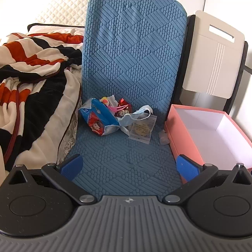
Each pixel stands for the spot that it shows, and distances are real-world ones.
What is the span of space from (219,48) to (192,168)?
1.970 ft

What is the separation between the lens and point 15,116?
25.6 centimetres

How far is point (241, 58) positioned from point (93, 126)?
73.0cm

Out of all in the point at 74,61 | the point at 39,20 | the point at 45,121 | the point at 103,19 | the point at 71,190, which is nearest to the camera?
the point at 71,190

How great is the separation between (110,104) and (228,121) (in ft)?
1.81

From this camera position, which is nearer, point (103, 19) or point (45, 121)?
point (45, 121)

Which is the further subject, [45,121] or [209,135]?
[209,135]

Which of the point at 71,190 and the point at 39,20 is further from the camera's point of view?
the point at 39,20

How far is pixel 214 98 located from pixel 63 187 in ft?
3.52

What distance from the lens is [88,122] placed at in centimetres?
52.7

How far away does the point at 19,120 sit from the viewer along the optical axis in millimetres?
267

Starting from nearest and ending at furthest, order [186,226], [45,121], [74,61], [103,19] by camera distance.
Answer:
[186,226]
[45,121]
[103,19]
[74,61]

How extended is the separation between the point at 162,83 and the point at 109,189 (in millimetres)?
420

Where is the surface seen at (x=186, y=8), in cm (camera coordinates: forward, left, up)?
(96.9, -58.4, 114.2)

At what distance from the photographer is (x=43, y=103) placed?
13.83 inches

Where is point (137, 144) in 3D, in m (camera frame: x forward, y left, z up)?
(0.531, -0.041, -0.067)

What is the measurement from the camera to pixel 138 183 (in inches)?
15.90

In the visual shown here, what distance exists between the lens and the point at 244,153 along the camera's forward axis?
1.488 feet

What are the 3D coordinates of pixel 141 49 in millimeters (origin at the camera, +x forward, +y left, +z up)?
(465, -53, 273)

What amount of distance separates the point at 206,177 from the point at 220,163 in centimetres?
54.0

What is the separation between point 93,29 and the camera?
16.43 inches

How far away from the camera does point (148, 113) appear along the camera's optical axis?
0.53m

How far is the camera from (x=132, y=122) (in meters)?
0.53
